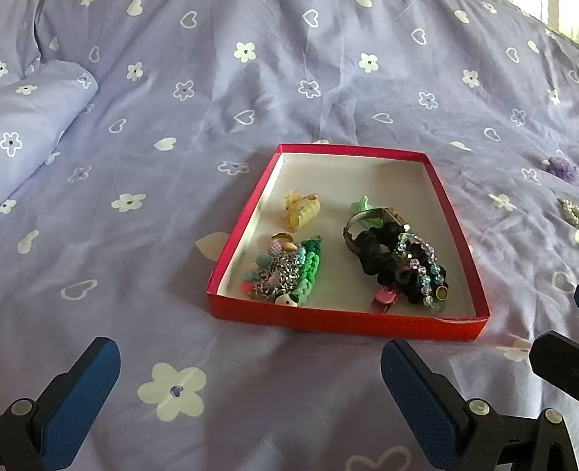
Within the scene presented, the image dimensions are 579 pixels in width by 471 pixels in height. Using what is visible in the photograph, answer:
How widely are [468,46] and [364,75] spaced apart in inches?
10.75

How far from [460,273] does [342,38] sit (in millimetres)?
491

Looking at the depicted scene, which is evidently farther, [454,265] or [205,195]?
[205,195]

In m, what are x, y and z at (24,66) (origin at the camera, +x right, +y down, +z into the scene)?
(-0.620, -0.431, 0.467)

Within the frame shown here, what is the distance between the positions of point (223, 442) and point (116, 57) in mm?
704

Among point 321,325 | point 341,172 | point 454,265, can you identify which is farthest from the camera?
point 341,172

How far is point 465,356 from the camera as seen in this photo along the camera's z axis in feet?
0.546

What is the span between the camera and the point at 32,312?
0.201 meters

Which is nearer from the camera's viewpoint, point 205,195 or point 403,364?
point 403,364

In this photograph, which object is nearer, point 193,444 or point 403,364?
point 403,364

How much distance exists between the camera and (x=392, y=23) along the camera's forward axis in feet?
1.703

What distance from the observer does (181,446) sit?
0.451 feet

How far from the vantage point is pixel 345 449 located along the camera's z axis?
0.442 ft

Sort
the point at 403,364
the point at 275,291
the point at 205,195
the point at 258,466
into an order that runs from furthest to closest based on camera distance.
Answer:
the point at 205,195 → the point at 275,291 → the point at 258,466 → the point at 403,364

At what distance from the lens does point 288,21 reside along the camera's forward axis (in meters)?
0.492

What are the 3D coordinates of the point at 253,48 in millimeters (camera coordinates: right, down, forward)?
(-57, -355, 515)

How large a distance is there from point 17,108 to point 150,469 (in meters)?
0.571

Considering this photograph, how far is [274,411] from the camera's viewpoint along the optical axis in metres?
0.160

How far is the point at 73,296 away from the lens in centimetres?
22.3

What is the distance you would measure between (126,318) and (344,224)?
224 mm

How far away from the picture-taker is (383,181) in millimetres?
388

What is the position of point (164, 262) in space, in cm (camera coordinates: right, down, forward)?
(-11.3, 2.4, 26.6)

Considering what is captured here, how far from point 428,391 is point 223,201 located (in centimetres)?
30.6
